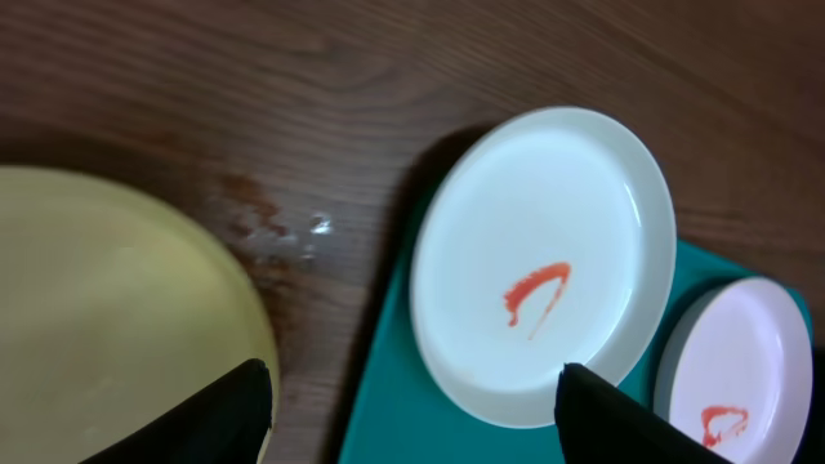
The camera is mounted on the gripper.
**Question:** Along the gripper's pointing direction, would the plate seen at (545,257) lie beyond a 81 millimeters advance? Yes or no?
**Answer:** yes

**Question:** What's the camera's distance to the blue tray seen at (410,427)?
**Answer:** The camera is separated from the blue tray by 242 millimeters.

**Question:** The plate seen at (545,257): left or right of the hand?
**Answer:** Horizontally, the plate seen at (545,257) is offset from the gripper to the right.

